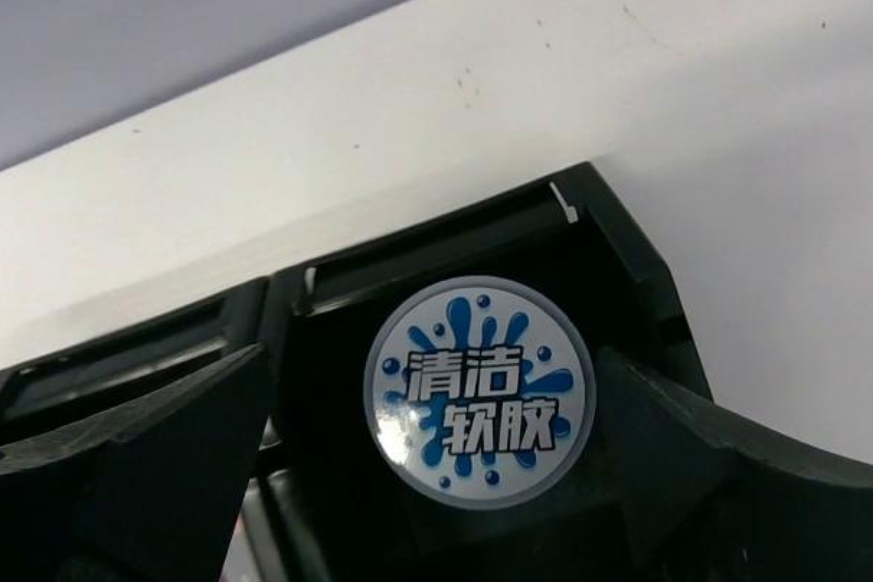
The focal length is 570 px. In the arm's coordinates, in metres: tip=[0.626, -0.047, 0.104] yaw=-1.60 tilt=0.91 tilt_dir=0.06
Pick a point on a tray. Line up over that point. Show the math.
Tray: pixel (428, 242)
Spot straight below the gripper: (434, 359)
Offset right in the picture: about -0.007 m
Offset up in the picture: about 0.036 m
Picture right, in the arm's axes = (cos(yaw), sin(yaw)) = (cos(-1.60), sin(-1.60)) = (-0.029, -1.000)
Picture up, in the arm's axes = (-sin(yaw), cos(yaw)) = (1.000, -0.029)
Move = offset right * picture right + offset up * picture up = -0.007 * (-0.029, -1.000) + 0.036 * (1.000, -0.029) = (0.036, 0.006) m
Target = tip + move = (0.626, -0.047) + (0.036, 0.006) = (0.662, -0.041) m
Distance to move = sqrt(0.036^2 + 0.006^2) = 0.036 m
Lined up already (within 0.02 m)? 0.036 >= 0.02, so no
